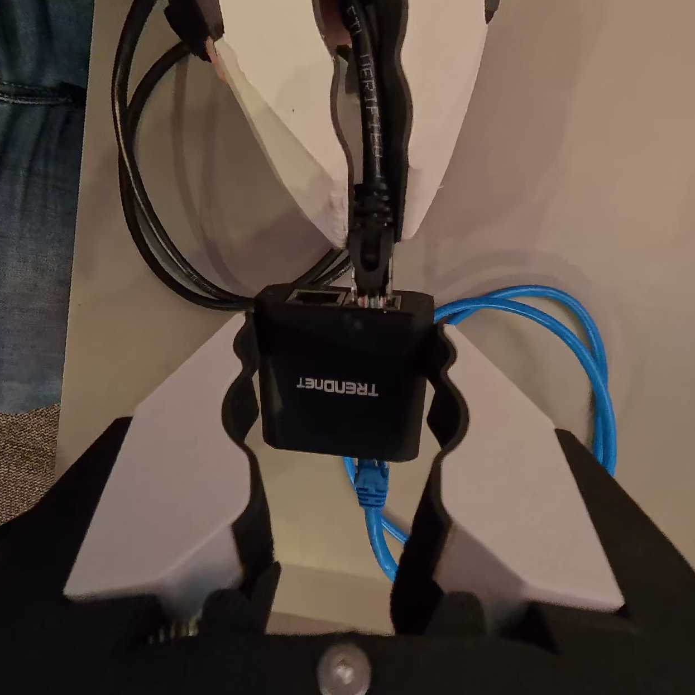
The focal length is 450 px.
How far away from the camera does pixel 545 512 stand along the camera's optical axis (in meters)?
0.072

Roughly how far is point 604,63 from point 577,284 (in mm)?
112

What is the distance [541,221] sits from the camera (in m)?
0.250

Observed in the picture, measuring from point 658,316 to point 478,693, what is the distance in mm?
266

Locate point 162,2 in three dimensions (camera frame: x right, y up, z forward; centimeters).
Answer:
(-9.8, 18.3, 24.6)

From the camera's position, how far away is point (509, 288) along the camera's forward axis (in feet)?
0.819

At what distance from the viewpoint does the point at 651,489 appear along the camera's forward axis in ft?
0.868

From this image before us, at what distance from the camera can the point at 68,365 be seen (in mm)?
274

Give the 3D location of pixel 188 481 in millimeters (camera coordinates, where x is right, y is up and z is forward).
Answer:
(-27, -23, 76)

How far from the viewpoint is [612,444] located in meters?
0.251

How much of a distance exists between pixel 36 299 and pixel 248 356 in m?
0.278

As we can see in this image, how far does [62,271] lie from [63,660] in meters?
0.323

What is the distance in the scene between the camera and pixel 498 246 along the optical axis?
0.830 ft

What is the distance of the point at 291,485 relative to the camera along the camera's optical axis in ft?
0.907

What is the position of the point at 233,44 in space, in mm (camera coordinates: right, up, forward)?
(-26, 68, 103)

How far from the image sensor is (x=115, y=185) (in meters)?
0.259
